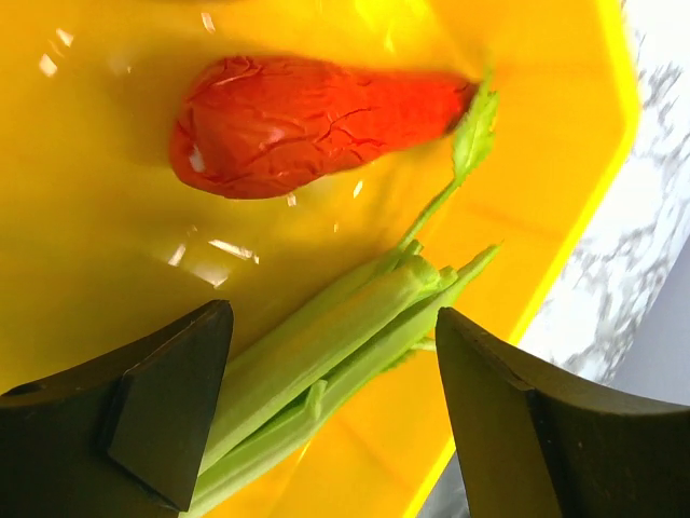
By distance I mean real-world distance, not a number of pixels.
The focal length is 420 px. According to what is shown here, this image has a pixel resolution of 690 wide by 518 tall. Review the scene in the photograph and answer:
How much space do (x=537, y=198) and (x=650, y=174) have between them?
291 mm

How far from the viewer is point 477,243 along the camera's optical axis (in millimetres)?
191

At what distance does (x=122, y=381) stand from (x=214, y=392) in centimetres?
5.3

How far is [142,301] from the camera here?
133 millimetres

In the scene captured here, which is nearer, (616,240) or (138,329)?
(138,329)

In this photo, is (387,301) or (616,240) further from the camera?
(616,240)

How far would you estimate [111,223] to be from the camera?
0.390ft

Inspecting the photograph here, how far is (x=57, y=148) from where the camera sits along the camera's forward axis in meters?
0.104

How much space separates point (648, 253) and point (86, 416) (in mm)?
576

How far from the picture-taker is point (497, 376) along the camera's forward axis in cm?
8.7

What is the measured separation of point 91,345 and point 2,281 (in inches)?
1.22

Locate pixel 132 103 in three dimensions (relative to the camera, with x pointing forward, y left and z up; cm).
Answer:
(11.0, 5.7, 4.2)

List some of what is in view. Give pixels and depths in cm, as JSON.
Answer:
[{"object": "yellow tray", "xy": [97, 216], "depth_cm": 11.6}, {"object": "white-green leek", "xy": [334, 340], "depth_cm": 14.3}, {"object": "orange-red carrot", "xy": [314, 124], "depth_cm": 11.0}]

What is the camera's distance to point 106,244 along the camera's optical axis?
120 mm

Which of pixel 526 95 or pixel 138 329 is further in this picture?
pixel 526 95

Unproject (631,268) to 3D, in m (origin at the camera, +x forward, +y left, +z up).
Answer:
(0.467, -0.316, -0.004)

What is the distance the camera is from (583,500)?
0.061m

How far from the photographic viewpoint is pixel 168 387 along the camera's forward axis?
9.8cm
